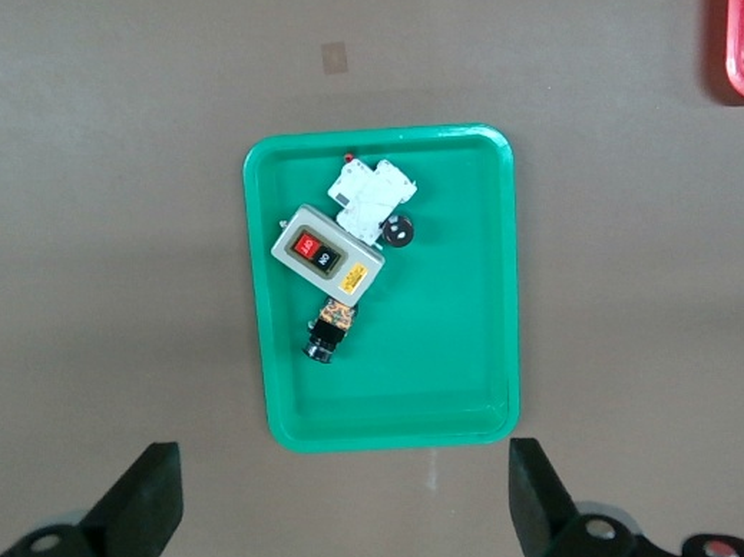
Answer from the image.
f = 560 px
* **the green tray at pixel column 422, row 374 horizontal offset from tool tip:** right by 5 cm
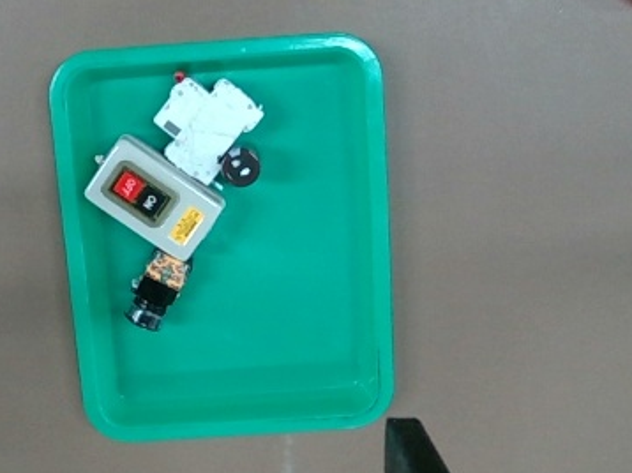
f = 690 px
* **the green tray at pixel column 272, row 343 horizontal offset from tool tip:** right by 5 cm
